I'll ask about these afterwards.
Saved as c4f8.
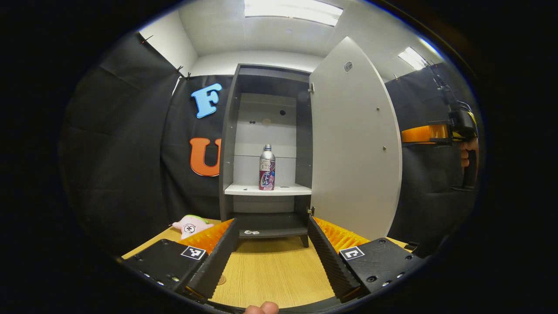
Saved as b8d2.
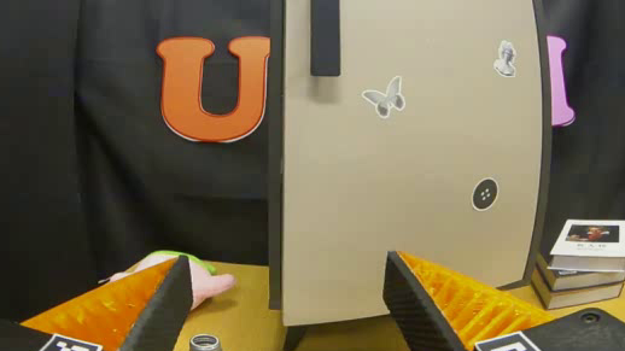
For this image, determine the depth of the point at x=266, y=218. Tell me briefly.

Roughly 885 millimeters.

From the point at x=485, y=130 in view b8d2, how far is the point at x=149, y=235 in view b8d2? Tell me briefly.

Around 853 millimeters.

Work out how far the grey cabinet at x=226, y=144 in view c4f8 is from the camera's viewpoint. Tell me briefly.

The camera is 485 millimeters from the grey cabinet at x=226, y=144 in view c4f8.

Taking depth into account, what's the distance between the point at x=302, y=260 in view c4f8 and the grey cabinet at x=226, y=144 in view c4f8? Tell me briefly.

About 597 millimeters apart.

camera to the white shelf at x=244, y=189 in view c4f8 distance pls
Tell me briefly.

The white shelf at x=244, y=189 in view c4f8 sits about 489 millimeters away.

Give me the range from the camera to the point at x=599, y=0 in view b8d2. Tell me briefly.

That's 799 millimeters.

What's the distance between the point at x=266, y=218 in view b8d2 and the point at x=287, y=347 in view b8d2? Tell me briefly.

391 millimeters

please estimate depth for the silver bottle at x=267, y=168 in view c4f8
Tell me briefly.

Roughly 513 millimeters from the viewpoint.

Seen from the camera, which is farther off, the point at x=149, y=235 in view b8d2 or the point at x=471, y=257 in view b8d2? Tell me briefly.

The point at x=149, y=235 in view b8d2, I'd say.

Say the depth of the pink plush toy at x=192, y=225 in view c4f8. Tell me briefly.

It's 501 millimeters away.

